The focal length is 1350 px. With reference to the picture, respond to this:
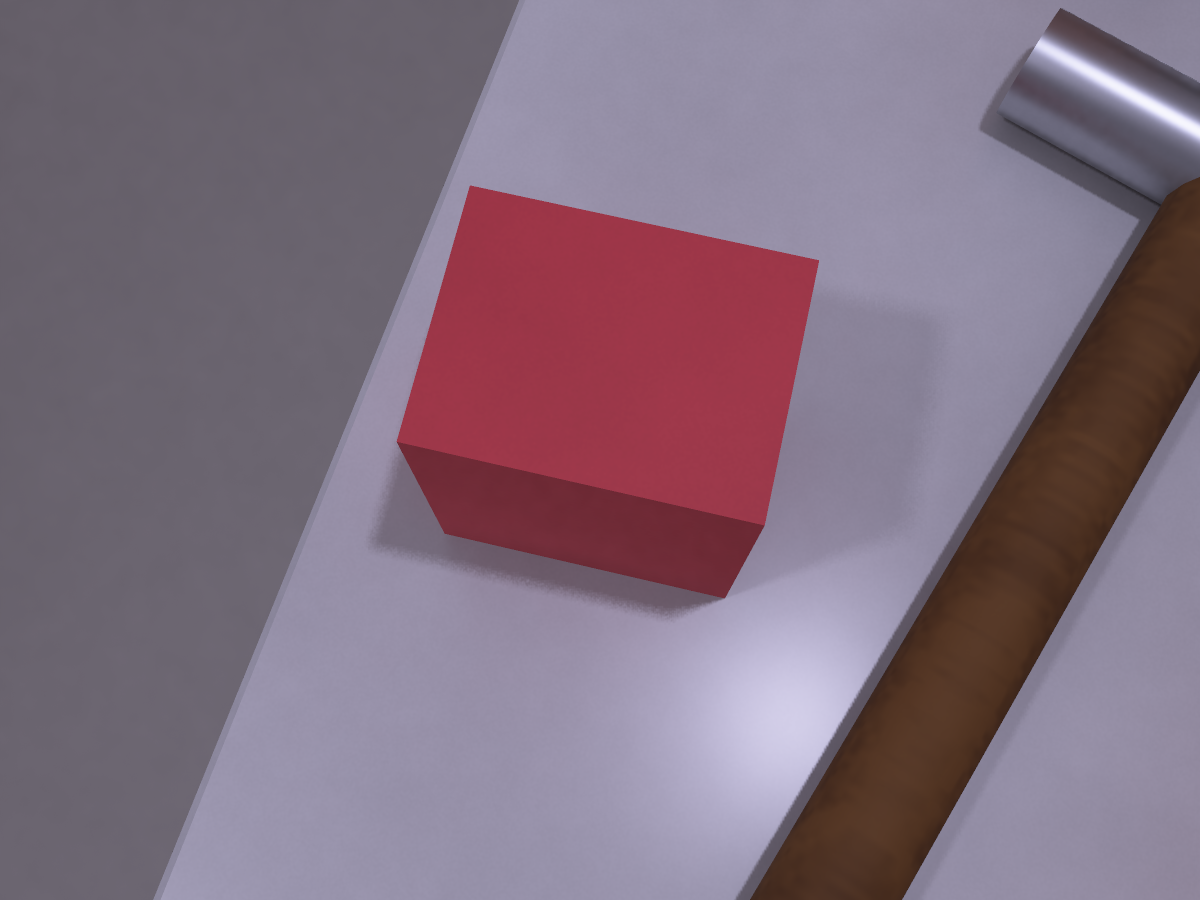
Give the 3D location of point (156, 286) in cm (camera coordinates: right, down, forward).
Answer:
(-38.6, -14.2, 117.4)

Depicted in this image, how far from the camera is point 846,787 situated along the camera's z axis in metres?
0.261

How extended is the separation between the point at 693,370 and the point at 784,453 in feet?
0.255

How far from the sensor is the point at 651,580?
29.3cm

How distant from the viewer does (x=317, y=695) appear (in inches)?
11.33

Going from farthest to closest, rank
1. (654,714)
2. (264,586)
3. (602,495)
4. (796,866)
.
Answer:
(264,586) → (654,714) → (796,866) → (602,495)

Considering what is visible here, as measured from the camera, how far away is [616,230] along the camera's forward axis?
0.778 ft

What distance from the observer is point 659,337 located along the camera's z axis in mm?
232

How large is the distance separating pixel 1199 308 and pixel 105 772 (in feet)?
3.200

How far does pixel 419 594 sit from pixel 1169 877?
0.167 meters

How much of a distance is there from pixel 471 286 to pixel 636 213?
0.307 feet

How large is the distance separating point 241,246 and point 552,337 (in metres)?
1.013

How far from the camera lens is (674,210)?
31.8 centimetres

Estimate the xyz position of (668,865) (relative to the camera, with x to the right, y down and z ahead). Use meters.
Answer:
(0.014, 0.086, 0.278)

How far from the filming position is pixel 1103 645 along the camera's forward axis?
29.1cm

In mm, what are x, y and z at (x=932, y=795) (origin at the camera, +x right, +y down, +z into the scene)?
(64, 66, 259)

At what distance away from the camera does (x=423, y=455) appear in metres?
0.232

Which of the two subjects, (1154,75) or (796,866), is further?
(1154,75)

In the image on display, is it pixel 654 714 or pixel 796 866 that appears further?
pixel 654 714

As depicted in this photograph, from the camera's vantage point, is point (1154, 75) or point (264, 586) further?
point (264, 586)

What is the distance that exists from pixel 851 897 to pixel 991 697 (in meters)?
0.048

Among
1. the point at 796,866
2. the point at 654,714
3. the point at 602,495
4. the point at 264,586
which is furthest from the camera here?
the point at 264,586

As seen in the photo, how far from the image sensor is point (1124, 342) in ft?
0.932
